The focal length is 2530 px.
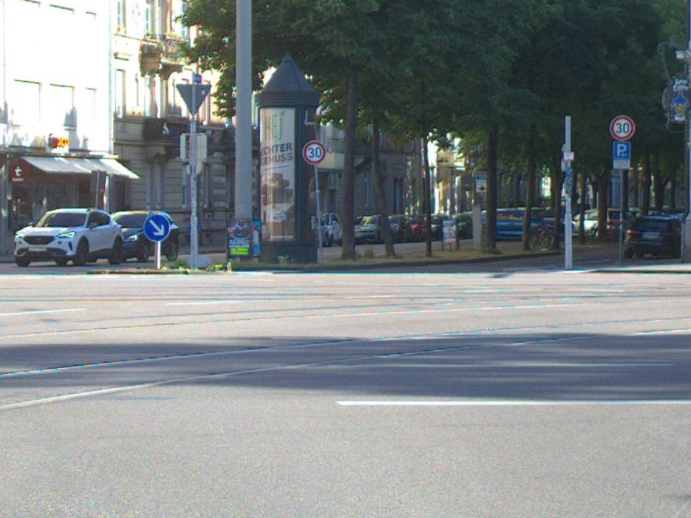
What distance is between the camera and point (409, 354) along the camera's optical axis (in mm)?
21660

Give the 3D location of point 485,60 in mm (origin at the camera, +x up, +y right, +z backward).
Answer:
(5406, 3840, -69385)

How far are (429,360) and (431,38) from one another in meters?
52.0

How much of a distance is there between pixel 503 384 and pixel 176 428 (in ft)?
13.3

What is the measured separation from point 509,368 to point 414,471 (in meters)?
6.94

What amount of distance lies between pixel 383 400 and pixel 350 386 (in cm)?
126

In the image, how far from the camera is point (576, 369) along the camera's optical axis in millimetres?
20146

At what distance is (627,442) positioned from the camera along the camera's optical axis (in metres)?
14.9

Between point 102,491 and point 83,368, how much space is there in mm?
7657

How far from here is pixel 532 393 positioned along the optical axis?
711 inches

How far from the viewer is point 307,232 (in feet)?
214

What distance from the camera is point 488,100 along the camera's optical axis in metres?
79.9

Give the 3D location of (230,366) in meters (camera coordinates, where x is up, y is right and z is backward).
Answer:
(-0.85, -0.92, -20.16)

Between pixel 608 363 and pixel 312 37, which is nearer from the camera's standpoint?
pixel 608 363

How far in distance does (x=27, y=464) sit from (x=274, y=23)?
2213 inches

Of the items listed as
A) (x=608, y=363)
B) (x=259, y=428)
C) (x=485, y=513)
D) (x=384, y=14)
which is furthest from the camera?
(x=384, y=14)

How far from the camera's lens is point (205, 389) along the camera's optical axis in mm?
18030

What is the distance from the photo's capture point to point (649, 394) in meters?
18.0

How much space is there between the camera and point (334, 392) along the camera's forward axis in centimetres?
1783

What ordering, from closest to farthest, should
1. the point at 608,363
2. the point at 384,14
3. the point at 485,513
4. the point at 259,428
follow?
the point at 485,513 < the point at 259,428 < the point at 608,363 < the point at 384,14

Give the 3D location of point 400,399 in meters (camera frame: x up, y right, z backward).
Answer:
(-0.96, 0.38, -17.43)

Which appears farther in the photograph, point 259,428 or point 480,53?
point 480,53

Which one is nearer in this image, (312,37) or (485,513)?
(485,513)
